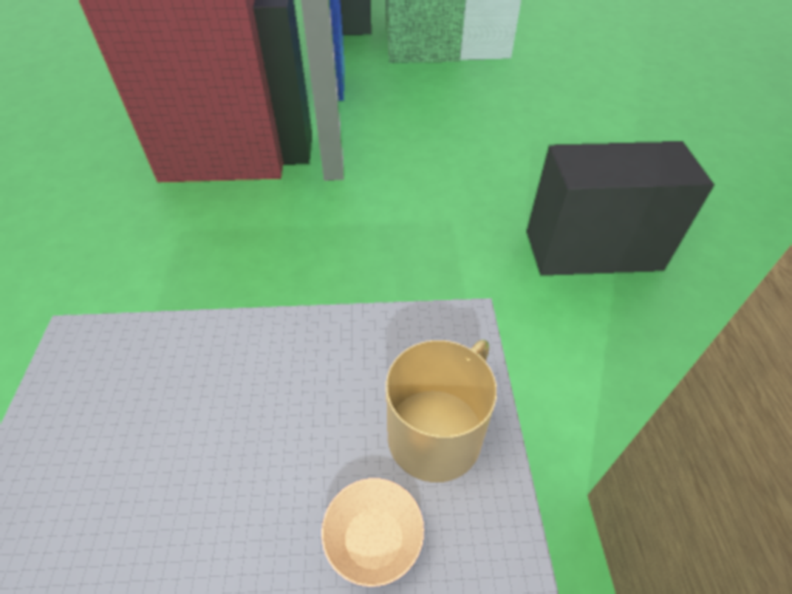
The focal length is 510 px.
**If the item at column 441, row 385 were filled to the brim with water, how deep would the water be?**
roughly 9.2 cm

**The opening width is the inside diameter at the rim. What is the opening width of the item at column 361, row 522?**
roughly 8.4 cm

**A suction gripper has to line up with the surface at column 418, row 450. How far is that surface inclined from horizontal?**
roughly 90 deg

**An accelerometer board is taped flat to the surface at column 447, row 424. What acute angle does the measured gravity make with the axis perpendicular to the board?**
roughly 0 deg

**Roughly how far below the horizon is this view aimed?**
roughly 50 deg

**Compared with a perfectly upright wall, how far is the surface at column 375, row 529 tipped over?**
roughly 90 deg

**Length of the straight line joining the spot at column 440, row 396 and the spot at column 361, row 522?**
roughly 14.9 cm

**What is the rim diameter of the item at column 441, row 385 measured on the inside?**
roughly 9.5 cm

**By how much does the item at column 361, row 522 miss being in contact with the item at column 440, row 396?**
roughly 2.5 cm

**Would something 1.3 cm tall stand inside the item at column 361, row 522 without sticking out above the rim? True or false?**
true

